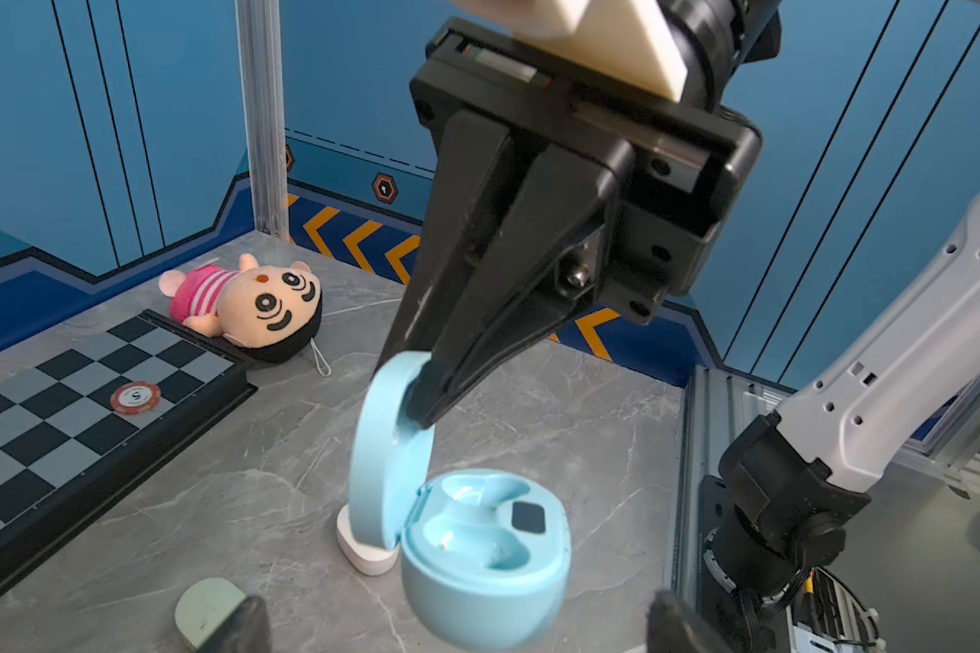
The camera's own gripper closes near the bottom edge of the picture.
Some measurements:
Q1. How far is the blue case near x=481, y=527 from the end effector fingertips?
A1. Approx. 33 mm

